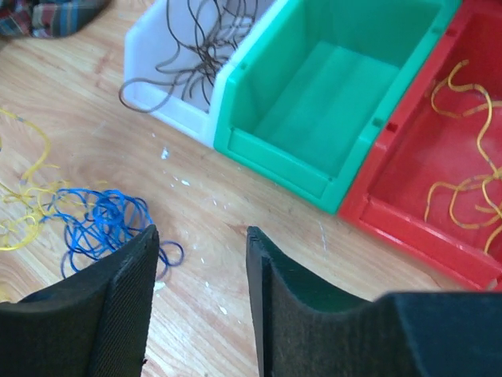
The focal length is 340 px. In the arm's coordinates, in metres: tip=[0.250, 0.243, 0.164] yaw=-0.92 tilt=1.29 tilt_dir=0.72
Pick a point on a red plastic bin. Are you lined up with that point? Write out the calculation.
Red plastic bin: pixel (423, 153)
Where the gripper would land if lowered straight down: (252, 286)
Gap right in the picture ≈ 0.152 m
Gap up in the picture ≈ 0.104 m
Picture right, in the arm's axes = (cos(yaw), sin(yaw)) = (cos(-0.92), sin(-0.92)) = (0.606, -0.796)
Picture up, in the arm's axes = (-sin(yaw), cos(yaw)) = (0.796, 0.606)
Move = gap right × picture right + gap up × picture up = 0.152 × (0.606, -0.796) + 0.104 × (0.796, 0.606) = (0.175, -0.058) m
Goal = tip + move = (0.250, 0.243) + (0.175, -0.058) = (0.425, 0.185) m
Distance to move = √(0.175² + (-0.058)²) = 0.184 m
Lined up (within 0.02 m)? 0.184 ≥ 0.02, so no
